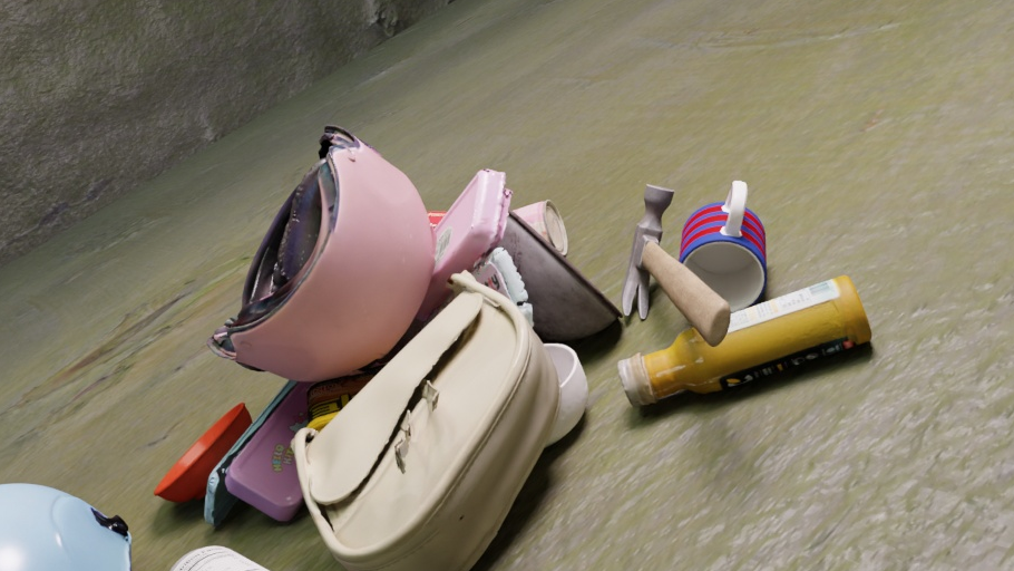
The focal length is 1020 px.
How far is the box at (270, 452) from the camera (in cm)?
99.5
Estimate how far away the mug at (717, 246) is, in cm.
89.3
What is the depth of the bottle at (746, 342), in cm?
78.6
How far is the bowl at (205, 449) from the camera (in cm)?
101.2
